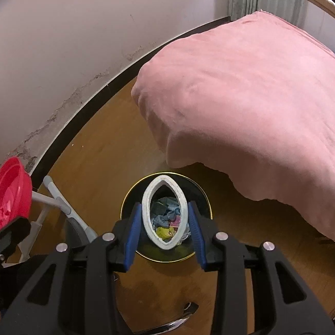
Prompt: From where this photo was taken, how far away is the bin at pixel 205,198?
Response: Approximately 39.5 cm.

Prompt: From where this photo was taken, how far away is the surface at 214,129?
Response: Approximately 28.6 cm.

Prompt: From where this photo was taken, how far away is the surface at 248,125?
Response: Approximately 26.0 cm.

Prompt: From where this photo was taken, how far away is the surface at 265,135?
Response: Approximately 24.7 cm.

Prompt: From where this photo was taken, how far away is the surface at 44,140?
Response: Approximately 67.9 cm.

